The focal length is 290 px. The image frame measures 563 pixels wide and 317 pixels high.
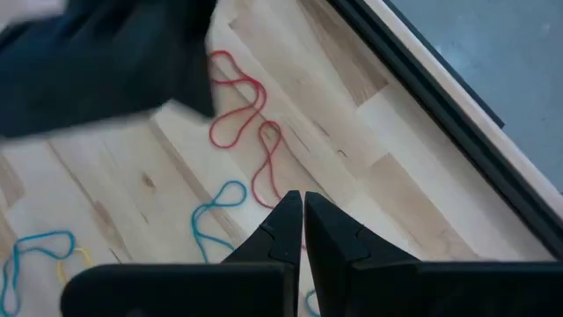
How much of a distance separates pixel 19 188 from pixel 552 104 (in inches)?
58.81

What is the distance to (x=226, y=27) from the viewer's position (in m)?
0.319

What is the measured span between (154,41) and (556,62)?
1.450 metres

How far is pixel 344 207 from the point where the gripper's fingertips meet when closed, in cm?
19.6

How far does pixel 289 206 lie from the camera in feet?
0.296

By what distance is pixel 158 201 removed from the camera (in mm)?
320

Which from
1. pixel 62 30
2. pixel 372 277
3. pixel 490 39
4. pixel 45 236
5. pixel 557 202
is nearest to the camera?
pixel 372 277

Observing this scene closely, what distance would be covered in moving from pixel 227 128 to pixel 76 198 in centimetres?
19.9

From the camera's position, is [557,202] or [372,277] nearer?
[372,277]

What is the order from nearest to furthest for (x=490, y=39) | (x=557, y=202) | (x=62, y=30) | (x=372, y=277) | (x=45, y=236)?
(x=372, y=277) < (x=62, y=30) < (x=557, y=202) < (x=45, y=236) < (x=490, y=39)

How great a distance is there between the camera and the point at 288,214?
83 mm

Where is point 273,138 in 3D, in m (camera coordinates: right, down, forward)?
(-0.007, -0.021, 0.307)

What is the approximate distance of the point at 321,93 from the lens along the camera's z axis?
302 millimetres

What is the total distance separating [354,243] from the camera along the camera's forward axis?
0.218 ft

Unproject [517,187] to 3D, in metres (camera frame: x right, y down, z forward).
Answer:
(0.222, 0.027, 0.263)

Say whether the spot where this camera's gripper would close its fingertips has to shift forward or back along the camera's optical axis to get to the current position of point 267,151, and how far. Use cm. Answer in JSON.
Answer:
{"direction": "forward", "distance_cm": 19.7}

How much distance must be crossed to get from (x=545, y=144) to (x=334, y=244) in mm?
1345

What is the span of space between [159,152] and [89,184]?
9.5cm

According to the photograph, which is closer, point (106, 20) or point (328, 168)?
point (106, 20)

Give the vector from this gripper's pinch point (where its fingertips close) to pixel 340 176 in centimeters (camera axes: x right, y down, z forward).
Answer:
(5.2, 0.0, 18.7)

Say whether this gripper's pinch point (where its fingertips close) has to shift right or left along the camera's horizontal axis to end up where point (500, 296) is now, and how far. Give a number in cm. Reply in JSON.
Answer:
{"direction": "right", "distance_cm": 1.8}

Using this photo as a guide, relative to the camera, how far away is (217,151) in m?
0.314

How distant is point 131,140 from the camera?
0.327m

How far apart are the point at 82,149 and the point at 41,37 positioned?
1.036 feet

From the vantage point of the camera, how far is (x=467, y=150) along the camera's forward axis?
274 mm

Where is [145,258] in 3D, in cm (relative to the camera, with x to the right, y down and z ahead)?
(-15.1, 11.2, 31.9)
